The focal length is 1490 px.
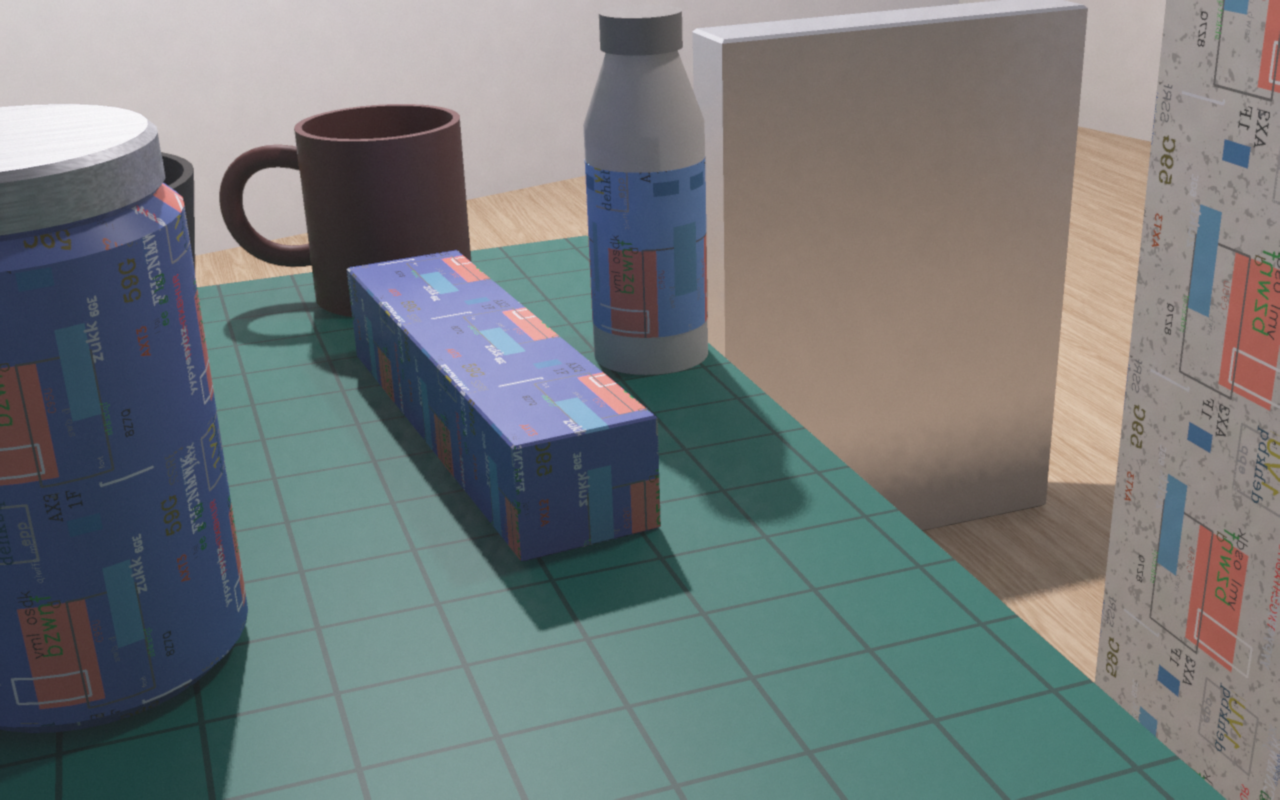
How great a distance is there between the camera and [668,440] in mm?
509

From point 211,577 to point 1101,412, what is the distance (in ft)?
7.027

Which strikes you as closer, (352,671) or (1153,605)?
(352,671)

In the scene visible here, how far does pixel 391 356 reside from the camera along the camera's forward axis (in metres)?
0.534

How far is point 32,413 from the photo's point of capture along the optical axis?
32.7 cm

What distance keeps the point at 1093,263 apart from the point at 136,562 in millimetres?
2881

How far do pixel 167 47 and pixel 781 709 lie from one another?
302.6cm

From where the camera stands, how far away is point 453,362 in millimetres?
480

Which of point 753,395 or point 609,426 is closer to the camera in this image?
point 609,426

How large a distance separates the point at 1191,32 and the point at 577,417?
51.7cm

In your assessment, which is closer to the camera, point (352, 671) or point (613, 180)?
point (352, 671)

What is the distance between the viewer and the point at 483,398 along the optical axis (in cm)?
45.1

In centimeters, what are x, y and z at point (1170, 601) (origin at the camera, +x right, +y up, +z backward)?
(31.9, -12.1, -89.2)

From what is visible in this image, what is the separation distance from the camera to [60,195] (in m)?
0.319

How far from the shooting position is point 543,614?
1.336 ft

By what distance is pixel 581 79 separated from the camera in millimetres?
3696

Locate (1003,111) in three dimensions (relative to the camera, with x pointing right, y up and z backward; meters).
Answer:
(0.442, 0.351, -1.806)

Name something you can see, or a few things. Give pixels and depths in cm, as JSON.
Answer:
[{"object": "mug", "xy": [361, 192], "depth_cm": 61.0}, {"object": "bottle", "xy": [646, 197], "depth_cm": 53.6}]
